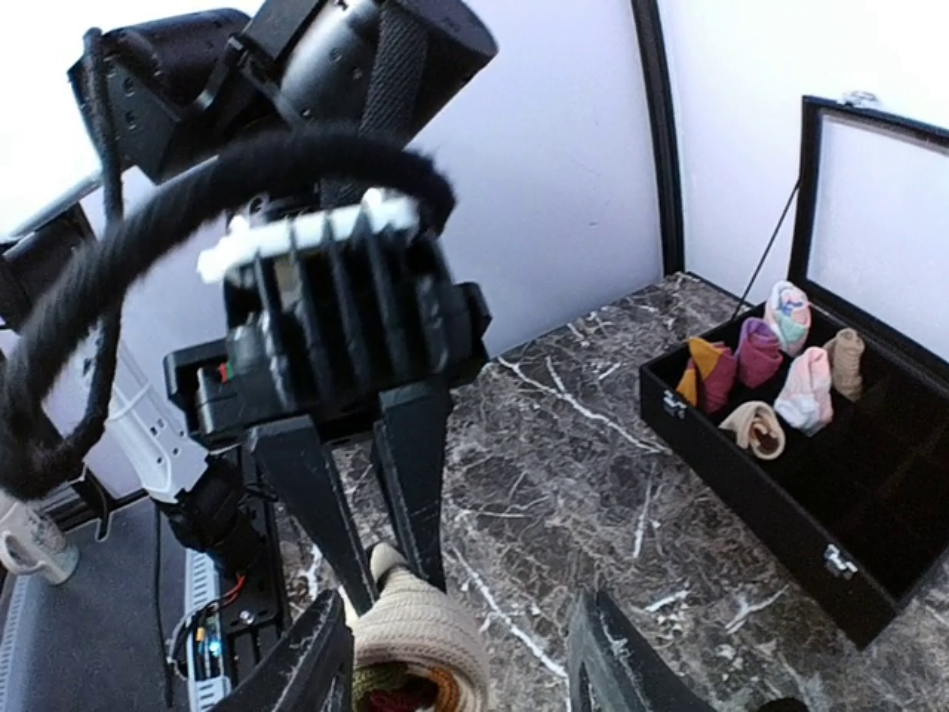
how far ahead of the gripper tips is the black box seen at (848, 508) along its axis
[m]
0.19 meters.
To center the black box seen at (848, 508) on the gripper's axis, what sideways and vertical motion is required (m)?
Right by 0.34 meters, down by 0.18 meters.
